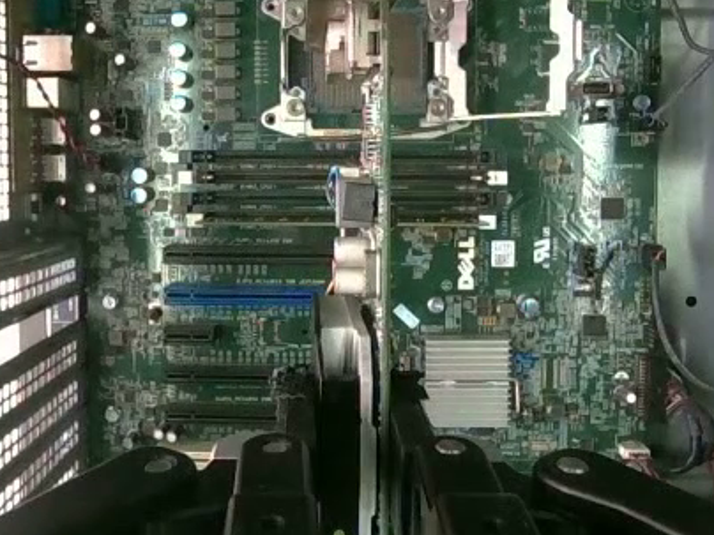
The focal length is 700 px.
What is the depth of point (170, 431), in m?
0.346
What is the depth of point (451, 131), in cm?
34.1
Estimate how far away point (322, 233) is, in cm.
34.5
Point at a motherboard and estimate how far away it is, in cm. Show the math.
Location: (209, 191)
Opposite edges: (36, 172), (655, 170)
Apparent size = √((655 - 36)² + (172 - 170)²) = 619 px
Real size ≈ 30.1 cm
Distance from the camera = focal length × real size / apparent size = 700 × 30.1 / 619 = 34.0 cm
